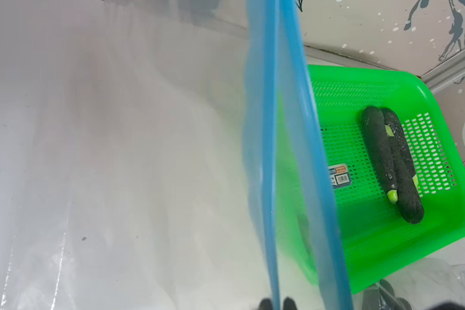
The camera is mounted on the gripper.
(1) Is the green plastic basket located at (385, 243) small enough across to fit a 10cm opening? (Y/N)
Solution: N
